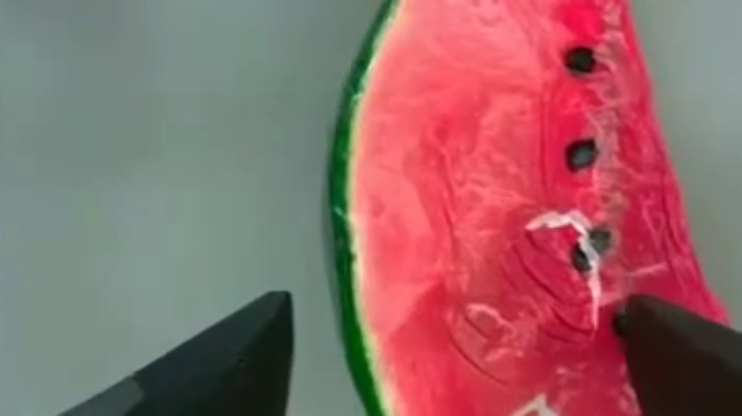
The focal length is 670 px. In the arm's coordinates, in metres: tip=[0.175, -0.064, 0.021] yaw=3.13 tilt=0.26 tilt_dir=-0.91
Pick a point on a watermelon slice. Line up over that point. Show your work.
Watermelon slice: at (499, 220)
Going straight down, the gripper lands at: (462, 320)
Gap right in the image ≈ 0.006 m
Gap up in the image ≈ 0.018 m
Image right, in the arm's axes = (cos(yaw), sin(yaw)) = (cos(3.13), sin(3.13)) = (-1.000, 0.012)
Image up, in the arm's axes = (-sin(yaw), cos(yaw)) = (-0.012, -1.000)
Move = gap right × image right + gap up × image up = 0.006 × (-1.000, 0.012) + 0.018 × (-0.012, -1.000) = (-0.006, -0.018) m
New position = tip + move = (0.175, -0.064) + (-0.006, -0.018) = (0.169, -0.082) m
Distance to move = √((-0.006)² + (-0.018)²) = 0.019 m
Lined up to begin with (within 0.02 m)? 0.019 < 0.02, so yes
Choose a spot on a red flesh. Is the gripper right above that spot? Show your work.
Red flesh: at (529, 322)
Going straight down, the gripper lands at: (462, 320)
Gap right in the image ≈ 0.011 m
Gap up in the image ≈ 0.003 m
Image right, in the arm's axes = (cos(yaw), sin(yaw)) = (cos(3.13), sin(3.13)) = (-1.000, 0.012)
Image up, in the arm's axes = (-sin(yaw), cos(yaw)) = (-0.012, -1.000)
Move = gap right × image right + gap up × image up = 0.011 × (-1.000, 0.012) + 0.003 × (-0.012, -1.000) = (-0.011, -0.003) m
New position = tip + move = (0.175, -0.064) + (-0.011, -0.003) = (0.164, -0.067) m
Distance to move = √((-0.011)² + (-0.003)²) = 0.011 m
Lined up (within 0.02 m)? 0.011 < 0.02, so yes
